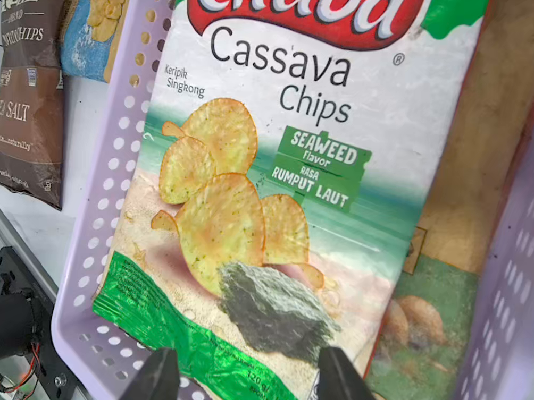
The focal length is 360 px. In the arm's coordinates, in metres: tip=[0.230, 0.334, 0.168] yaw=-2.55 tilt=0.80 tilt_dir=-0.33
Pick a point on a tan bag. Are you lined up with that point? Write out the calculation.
Tan bag: at (524, 93)
Where the gripper would land if lowered straight down: (346, 304)
Error right in the picture ≈ 0.077 m
Error up in the picture ≈ 0.092 m
Picture right, in the arm's axes = (cos(yaw), sin(yaw)) = (cos(-2.55), sin(-2.55)) = (-0.830, -0.558)
Picture up, in the arm's axes = (-sin(yaw), cos(yaw)) = (0.558, -0.830)
Move = error right × picture right + error up × picture up = 0.077 × (-0.830, -0.558) + 0.092 × (0.558, -0.830) = (-0.013, -0.119) m
Goal = tip + move = (0.230, 0.334) + (-0.013, -0.119) = (0.217, 0.215) m
Distance to move = √((-0.013)² + (-0.119)²) = 0.120 m
Lined up (within 0.02 m)? 0.120 ≥ 0.02, so no
